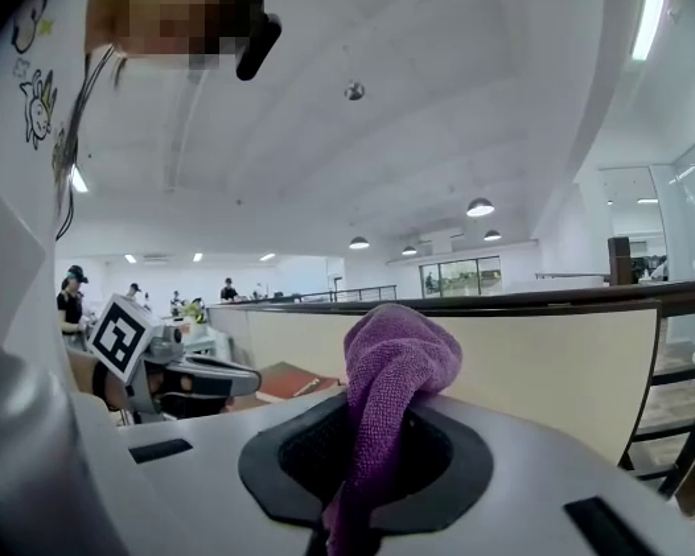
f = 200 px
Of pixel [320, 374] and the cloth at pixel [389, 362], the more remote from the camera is pixel [320, 374].
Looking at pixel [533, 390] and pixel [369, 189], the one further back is pixel [369, 189].
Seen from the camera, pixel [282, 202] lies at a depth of 453 cm.
